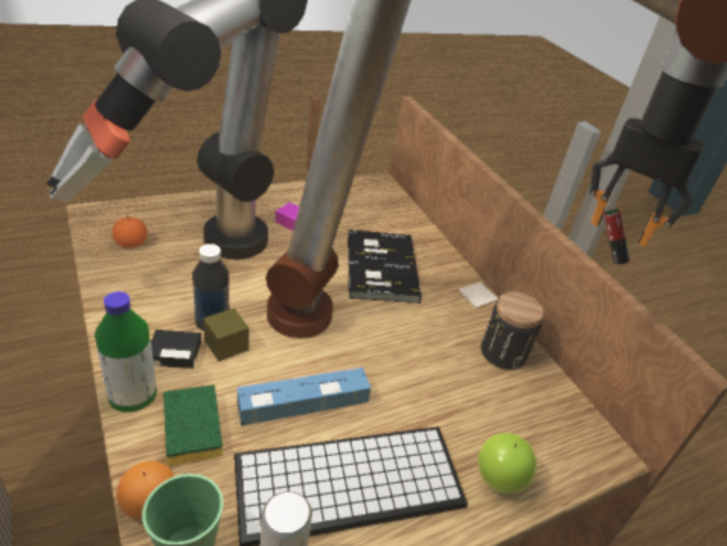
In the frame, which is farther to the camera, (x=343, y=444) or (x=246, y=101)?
(x=246, y=101)

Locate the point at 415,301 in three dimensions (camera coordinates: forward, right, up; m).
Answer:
(1.131, 0.102, -0.055)

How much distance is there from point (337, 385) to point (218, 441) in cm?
18.8

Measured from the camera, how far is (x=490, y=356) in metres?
1.015

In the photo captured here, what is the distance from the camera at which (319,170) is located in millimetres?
832

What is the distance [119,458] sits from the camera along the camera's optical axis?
81.2cm

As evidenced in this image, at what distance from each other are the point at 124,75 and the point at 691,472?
2.162 m

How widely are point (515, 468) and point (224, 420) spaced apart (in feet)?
1.380

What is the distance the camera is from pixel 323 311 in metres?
1.029

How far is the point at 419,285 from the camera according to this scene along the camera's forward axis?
1.146m

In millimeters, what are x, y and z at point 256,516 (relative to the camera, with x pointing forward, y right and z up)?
(750, -132, -304)

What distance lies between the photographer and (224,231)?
115.5 cm

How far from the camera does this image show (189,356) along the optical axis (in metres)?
0.932

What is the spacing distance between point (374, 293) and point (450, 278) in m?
0.185

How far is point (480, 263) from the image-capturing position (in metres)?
1.230
